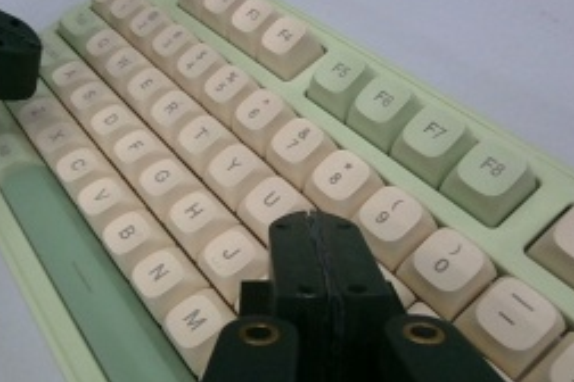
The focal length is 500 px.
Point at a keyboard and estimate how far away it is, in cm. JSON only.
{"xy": [210, 121], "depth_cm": 16.6}
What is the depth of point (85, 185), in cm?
16.5
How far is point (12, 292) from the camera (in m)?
0.18
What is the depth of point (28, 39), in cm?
16.1
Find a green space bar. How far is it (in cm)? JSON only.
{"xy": [144, 367], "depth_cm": 12.7}
